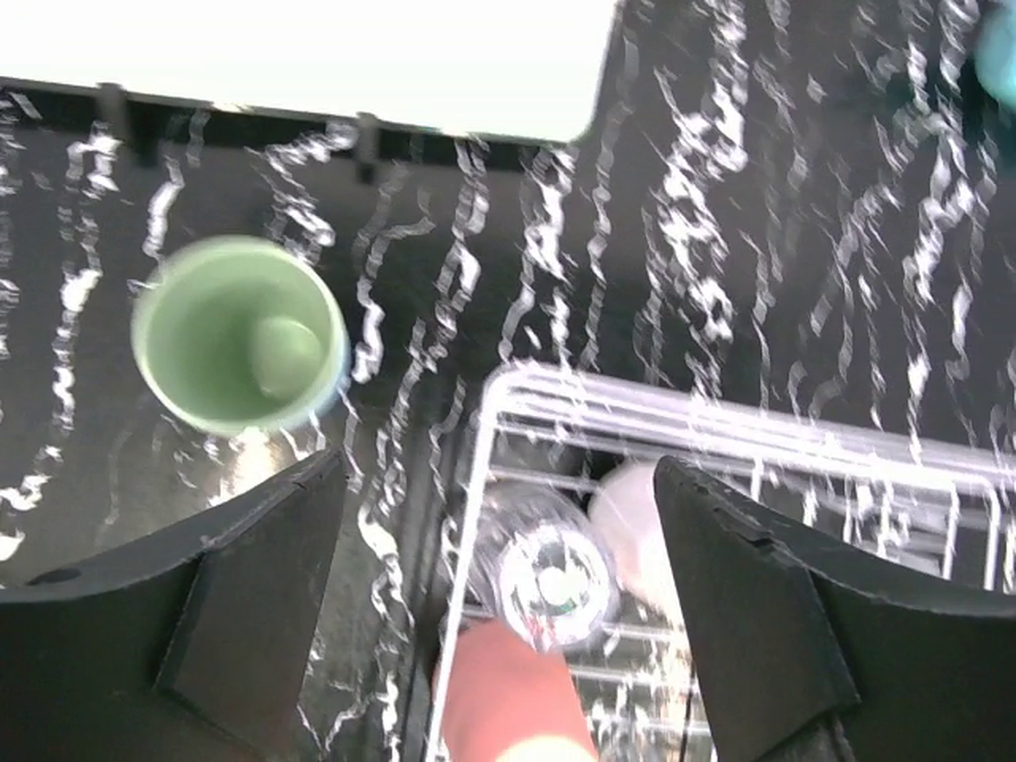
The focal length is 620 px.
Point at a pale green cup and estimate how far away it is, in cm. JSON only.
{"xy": [196, 329], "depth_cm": 27.1}
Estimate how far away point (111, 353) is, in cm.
37.5
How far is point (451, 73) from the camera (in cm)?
38.0
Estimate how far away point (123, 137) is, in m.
0.367
